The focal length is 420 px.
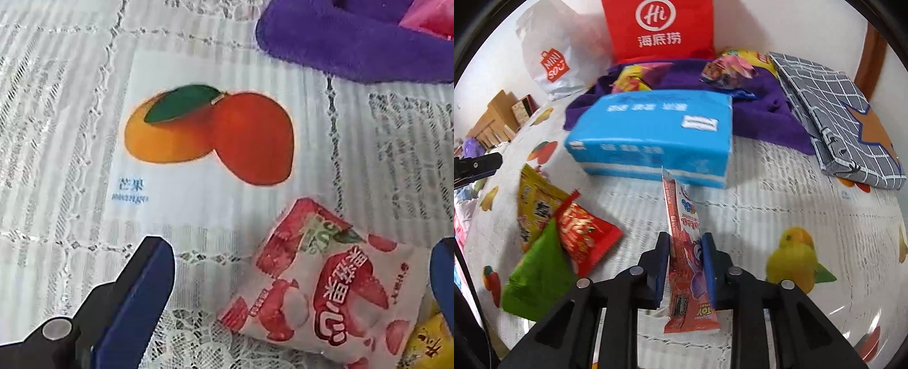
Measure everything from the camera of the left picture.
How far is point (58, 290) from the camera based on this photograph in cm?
16.7

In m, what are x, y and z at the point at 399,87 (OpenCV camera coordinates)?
(0.101, -0.056, 0.229)

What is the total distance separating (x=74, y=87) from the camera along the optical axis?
205mm

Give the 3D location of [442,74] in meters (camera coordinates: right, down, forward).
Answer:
(0.127, -0.064, 0.222)

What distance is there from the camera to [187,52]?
0.727 feet

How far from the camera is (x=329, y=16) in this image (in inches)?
7.82

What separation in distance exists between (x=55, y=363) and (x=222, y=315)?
0.103 meters

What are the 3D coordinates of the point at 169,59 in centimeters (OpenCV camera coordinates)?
(-3.2, -6.6, 21.8)

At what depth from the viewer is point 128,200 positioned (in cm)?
18.6

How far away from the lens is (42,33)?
216 mm

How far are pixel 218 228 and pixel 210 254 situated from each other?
0.040 ft

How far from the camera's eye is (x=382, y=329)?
15.8 centimetres

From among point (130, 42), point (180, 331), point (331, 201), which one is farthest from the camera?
point (130, 42)

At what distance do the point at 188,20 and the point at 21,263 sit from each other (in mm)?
158

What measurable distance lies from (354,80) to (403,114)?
3.4 centimetres

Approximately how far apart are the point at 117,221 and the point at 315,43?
13.6 centimetres

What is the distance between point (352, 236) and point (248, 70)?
0.106m

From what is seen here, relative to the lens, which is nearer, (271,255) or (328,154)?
(271,255)

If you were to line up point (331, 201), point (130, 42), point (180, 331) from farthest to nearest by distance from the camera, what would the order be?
point (130, 42) > point (331, 201) > point (180, 331)

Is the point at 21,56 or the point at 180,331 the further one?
the point at 21,56

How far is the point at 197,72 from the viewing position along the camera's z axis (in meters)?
0.216

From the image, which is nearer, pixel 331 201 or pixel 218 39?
pixel 331 201

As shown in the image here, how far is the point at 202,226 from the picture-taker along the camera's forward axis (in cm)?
18.5
